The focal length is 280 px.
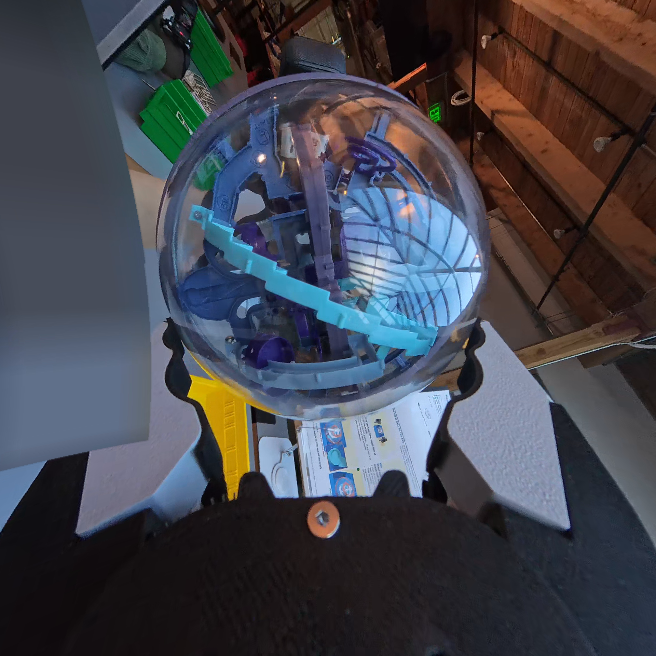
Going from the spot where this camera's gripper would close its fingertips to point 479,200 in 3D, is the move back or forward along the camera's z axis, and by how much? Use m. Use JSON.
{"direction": "back", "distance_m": 0.046}

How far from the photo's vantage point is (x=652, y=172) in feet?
7.495

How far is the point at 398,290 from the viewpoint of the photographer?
103 millimetres

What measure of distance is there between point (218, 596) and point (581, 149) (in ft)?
14.213

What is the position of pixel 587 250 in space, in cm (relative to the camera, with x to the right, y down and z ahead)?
(316.8, -94.8, 335.5)

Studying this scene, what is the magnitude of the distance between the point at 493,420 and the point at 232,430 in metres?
0.596

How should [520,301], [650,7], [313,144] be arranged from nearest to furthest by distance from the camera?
1. [313,144]
2. [650,7]
3. [520,301]

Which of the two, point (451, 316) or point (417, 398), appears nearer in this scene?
point (451, 316)

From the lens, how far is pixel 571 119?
2839 millimetres

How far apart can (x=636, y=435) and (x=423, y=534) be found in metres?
4.602

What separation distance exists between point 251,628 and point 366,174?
120mm

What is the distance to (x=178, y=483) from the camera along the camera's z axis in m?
0.062

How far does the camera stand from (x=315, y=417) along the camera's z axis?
12.2cm

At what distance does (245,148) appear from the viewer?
10.5 centimetres

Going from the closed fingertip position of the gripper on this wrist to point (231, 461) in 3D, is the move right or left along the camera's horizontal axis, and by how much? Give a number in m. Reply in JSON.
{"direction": "left", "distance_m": 0.194}

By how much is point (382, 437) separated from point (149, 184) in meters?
0.747

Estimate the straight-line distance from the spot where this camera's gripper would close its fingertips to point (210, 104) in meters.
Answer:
1.472

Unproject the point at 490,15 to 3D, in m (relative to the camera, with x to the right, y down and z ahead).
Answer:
(2.004, -3.850, 3.388)

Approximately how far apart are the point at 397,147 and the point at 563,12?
149.09 inches

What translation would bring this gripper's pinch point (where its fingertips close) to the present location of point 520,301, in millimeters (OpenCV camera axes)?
(3079, -410, 4246)

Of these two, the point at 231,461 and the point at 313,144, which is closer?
the point at 313,144

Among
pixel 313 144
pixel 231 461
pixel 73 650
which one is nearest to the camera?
pixel 73 650

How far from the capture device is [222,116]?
106 millimetres

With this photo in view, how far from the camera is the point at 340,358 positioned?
0.352 feet

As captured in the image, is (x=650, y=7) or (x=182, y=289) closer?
(x=182, y=289)

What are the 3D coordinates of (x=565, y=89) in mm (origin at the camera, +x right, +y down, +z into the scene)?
(2394, -2401, 2769)

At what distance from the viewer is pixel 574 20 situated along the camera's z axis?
216.8 centimetres
